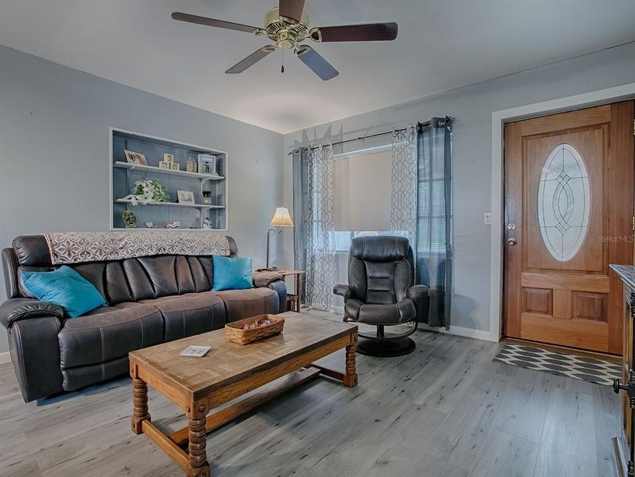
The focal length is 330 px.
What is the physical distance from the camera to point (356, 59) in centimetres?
286

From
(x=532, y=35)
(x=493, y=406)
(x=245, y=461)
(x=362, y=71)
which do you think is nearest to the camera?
(x=245, y=461)

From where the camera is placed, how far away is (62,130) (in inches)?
118

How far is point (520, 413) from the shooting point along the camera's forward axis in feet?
6.40

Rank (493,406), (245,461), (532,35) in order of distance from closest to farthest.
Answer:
(245,461), (493,406), (532,35)

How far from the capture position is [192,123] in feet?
13.1

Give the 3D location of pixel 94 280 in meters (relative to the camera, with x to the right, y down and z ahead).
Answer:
(-1.90, 0.36, 2.78)

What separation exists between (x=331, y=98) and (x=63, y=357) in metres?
3.37

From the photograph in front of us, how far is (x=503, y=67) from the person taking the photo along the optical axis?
301 centimetres

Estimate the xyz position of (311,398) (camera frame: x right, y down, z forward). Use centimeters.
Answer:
(-4, 103, 211)

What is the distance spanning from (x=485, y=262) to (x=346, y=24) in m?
2.51

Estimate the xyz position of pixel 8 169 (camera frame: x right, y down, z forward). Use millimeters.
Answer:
(-2586, -574, 2736)

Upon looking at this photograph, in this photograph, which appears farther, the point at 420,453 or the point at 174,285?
the point at 174,285

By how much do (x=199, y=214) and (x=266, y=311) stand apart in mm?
1727

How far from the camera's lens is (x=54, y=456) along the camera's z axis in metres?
1.57

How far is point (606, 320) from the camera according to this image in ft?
9.31

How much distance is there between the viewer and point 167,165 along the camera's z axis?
379 cm

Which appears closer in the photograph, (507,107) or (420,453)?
(420,453)

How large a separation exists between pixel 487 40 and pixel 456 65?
0.42 meters

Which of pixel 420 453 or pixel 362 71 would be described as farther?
pixel 362 71

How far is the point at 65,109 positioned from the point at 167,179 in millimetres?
1142

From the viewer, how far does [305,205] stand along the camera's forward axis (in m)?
4.68

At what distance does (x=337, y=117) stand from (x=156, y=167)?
235 cm
